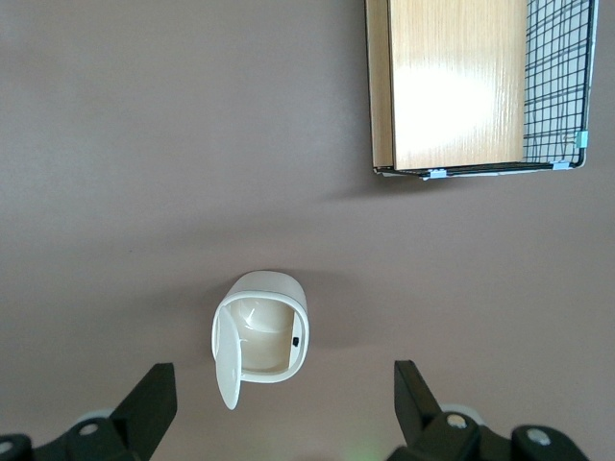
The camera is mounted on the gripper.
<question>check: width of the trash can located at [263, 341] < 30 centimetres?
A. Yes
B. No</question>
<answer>A. Yes</answer>
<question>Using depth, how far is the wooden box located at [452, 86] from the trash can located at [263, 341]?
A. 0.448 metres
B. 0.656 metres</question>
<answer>A. 0.448 metres</answer>
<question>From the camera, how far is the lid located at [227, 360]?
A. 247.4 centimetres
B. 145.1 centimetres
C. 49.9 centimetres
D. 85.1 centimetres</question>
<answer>C. 49.9 centimetres</answer>
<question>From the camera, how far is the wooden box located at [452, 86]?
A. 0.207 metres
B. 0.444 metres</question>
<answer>B. 0.444 metres</answer>
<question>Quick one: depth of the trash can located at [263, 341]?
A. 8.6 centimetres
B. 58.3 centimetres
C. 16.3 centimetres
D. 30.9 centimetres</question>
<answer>B. 58.3 centimetres</answer>
